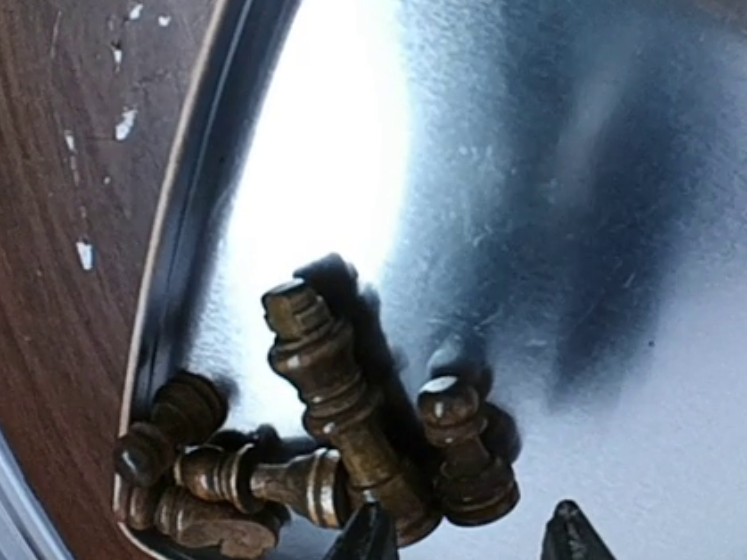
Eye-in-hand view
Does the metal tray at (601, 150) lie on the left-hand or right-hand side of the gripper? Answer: Pretty sure it's right.
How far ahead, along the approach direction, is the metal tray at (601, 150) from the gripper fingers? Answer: Estimated 3.2 centimeters.
